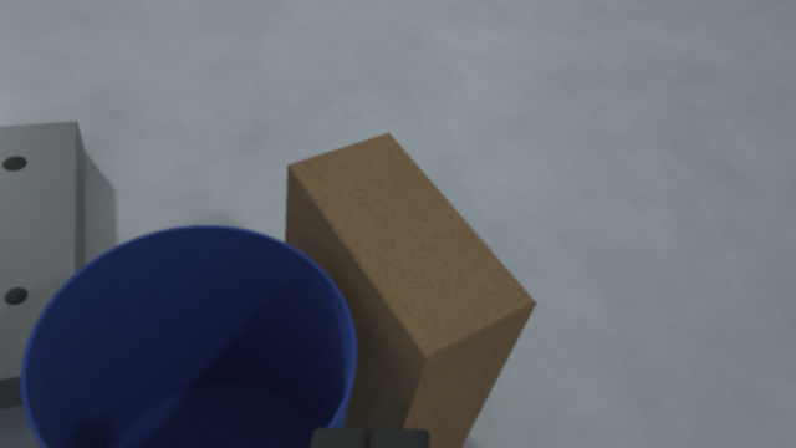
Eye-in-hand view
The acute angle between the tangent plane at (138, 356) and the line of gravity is 1 degree.
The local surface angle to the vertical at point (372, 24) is 90 degrees.
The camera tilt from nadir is 42 degrees.
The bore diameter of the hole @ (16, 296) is 1.0 centimetres.
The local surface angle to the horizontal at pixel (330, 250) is 90 degrees.
